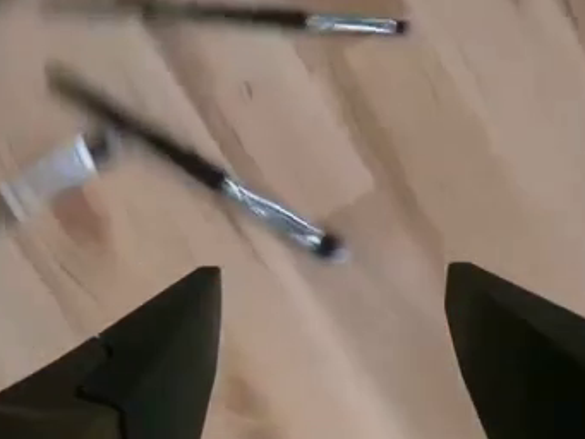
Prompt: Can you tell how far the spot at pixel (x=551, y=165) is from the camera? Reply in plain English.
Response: From where the picture was taken, the spot at pixel (x=551, y=165) is about 8.0in away.

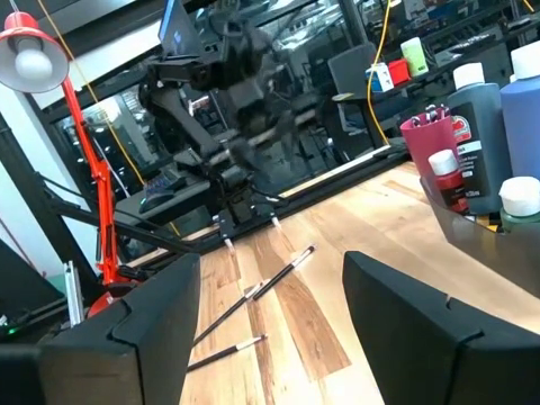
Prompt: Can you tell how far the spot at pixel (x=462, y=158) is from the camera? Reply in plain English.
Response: From where the picture was taken, the spot at pixel (x=462, y=158) is about 16.3in away.

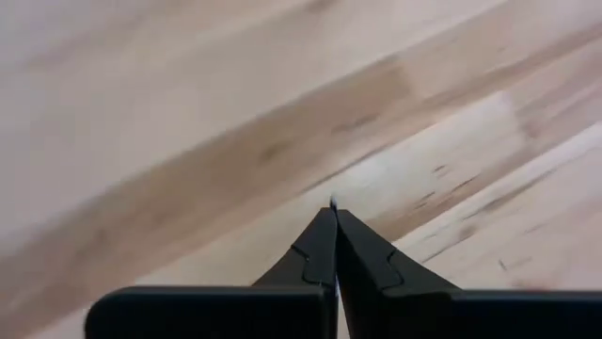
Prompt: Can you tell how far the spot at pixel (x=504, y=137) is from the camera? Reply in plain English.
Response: From where the picture was taken, the spot at pixel (x=504, y=137) is about 6.7in away.

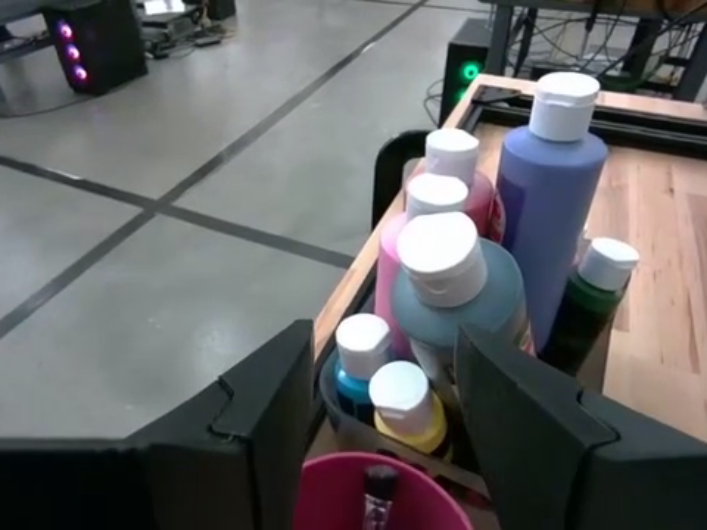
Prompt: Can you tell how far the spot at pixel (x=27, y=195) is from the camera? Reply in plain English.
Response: From where the picture was taken, the spot at pixel (x=27, y=195) is about 83.0in away.

